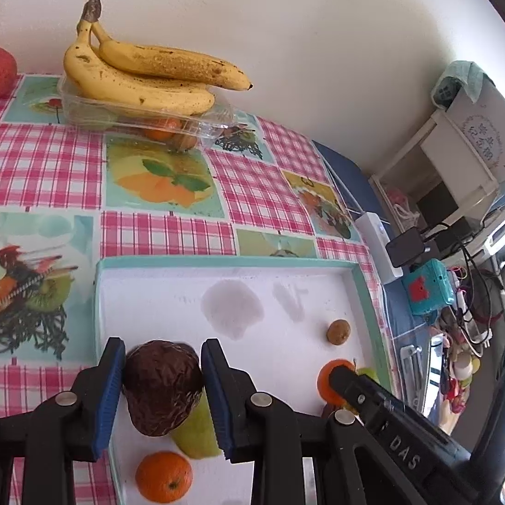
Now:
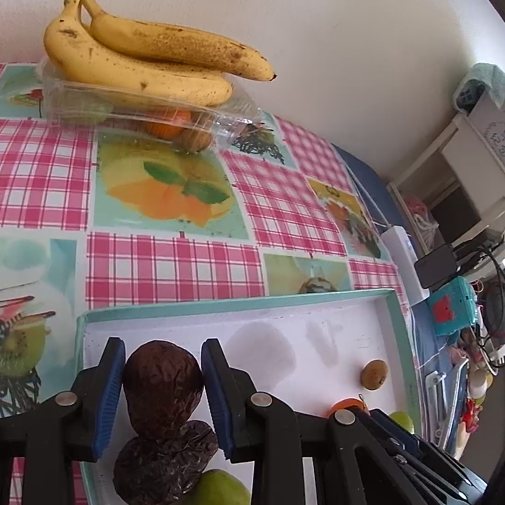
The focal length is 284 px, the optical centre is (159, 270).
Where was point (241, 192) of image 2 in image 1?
[220, 182]
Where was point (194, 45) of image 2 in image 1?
[182, 65]
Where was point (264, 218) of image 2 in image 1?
[238, 203]
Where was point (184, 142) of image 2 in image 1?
[174, 144]
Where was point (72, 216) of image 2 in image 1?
[90, 200]
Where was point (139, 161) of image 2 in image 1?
[139, 159]
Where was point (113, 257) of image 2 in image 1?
[120, 228]
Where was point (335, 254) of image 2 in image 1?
[302, 233]
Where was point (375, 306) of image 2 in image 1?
[342, 278]
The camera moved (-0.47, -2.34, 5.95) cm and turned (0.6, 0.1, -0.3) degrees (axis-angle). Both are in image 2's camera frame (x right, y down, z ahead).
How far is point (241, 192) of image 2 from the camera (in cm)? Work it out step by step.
In image 1: (220, 182)
Lens distortion: too large to triangulate
Depth ≈ 22.6 cm
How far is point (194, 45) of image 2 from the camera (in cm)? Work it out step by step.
In image 1: (182, 65)
Lens distortion: too large to triangulate
Depth ≈ 17.9 cm
